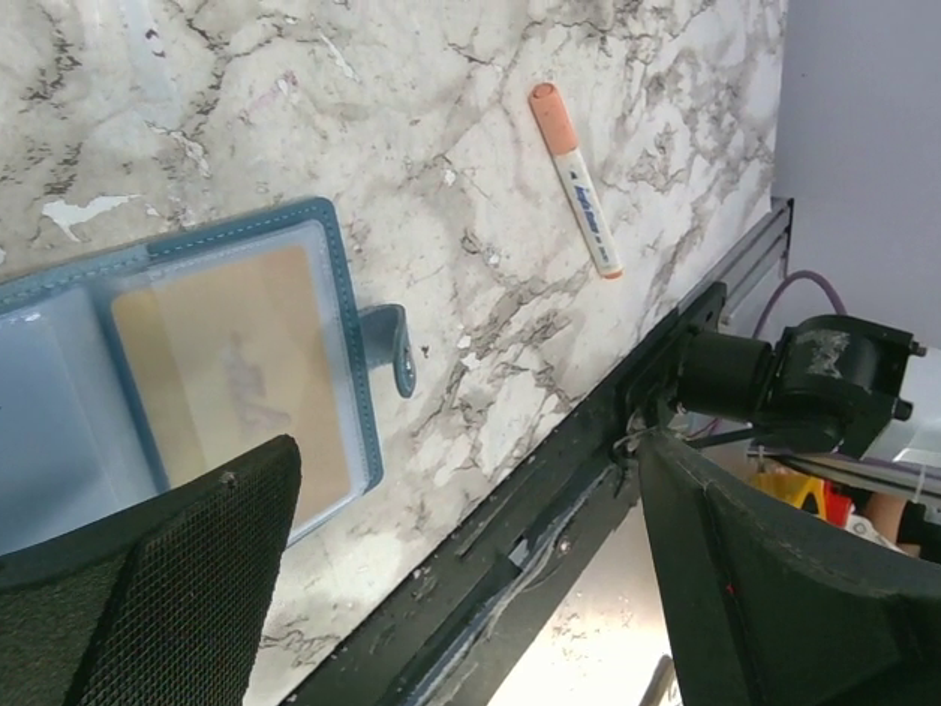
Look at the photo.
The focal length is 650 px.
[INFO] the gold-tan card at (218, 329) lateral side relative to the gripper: left
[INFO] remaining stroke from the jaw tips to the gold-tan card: 37 mm
